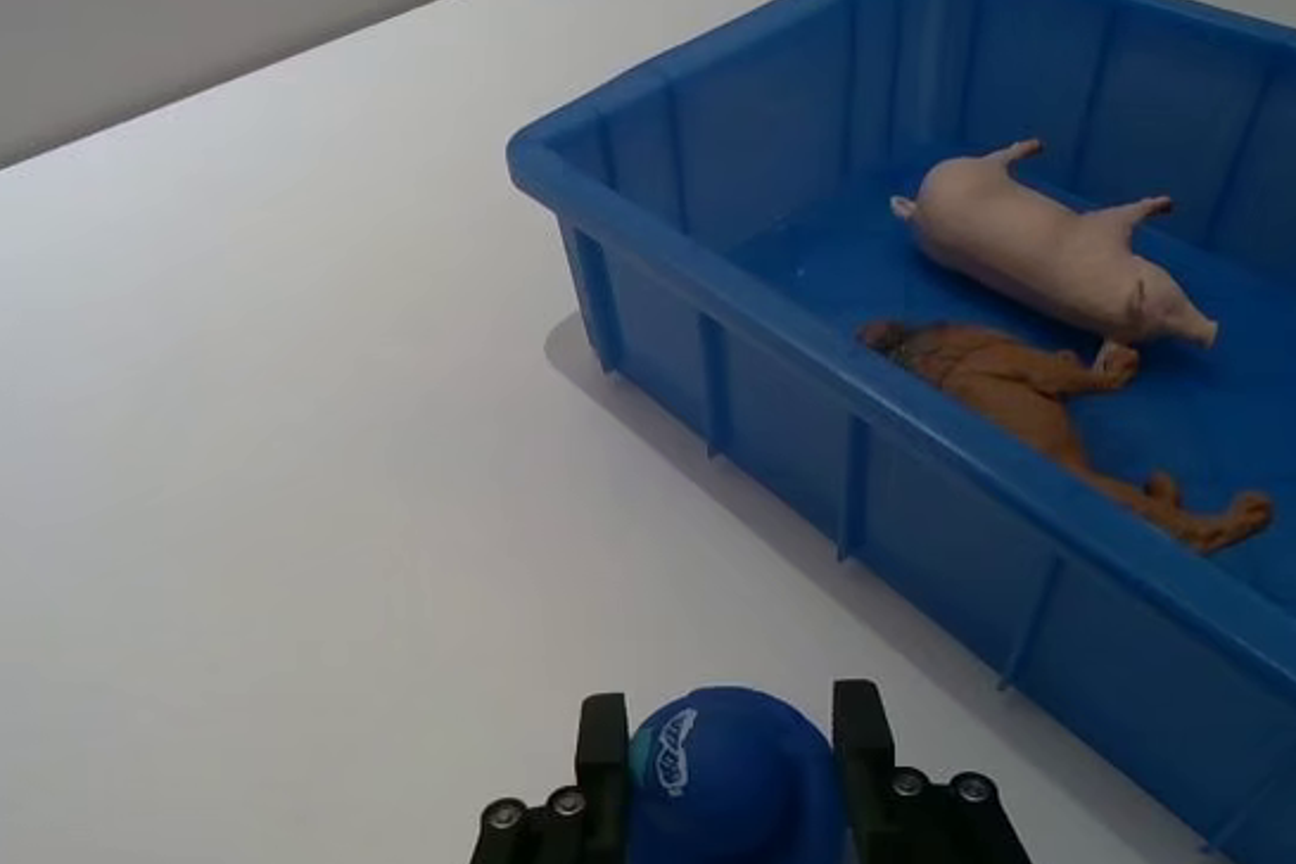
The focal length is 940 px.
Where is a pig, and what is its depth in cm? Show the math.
Position in the image: (1069, 264)
Edge pixels: (930, 173), (1183, 292)
Apparent span = √((1183 - 930)² + (292 - 173)²) = 280 px
Physical span ≈ 7.5 cm
Distance from the camera = focal length · physical span / apparent span = 940 · 7.5 / 280 = 25.2 cm
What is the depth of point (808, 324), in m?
0.173
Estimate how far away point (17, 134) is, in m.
0.384
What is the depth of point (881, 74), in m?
0.308
